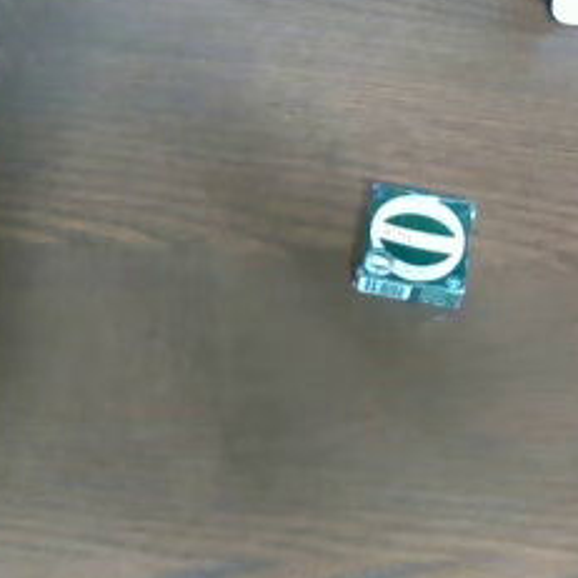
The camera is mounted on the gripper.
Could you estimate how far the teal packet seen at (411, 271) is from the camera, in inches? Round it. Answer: About 19 in.
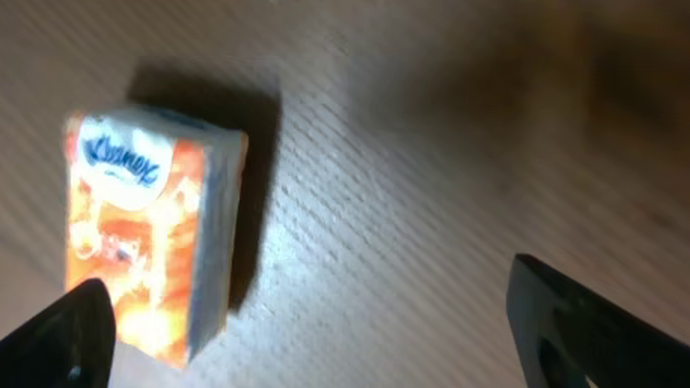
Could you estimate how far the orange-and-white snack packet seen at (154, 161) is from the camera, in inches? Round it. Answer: About 5 in.
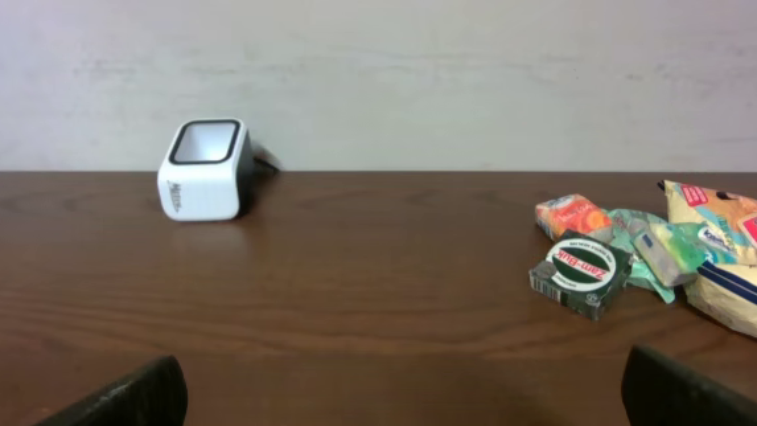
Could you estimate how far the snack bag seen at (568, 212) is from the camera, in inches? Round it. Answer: About 17 in.
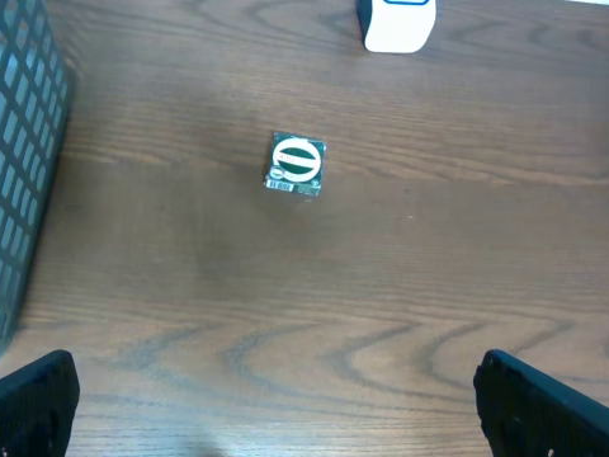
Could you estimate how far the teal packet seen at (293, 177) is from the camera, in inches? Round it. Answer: About 19 in.
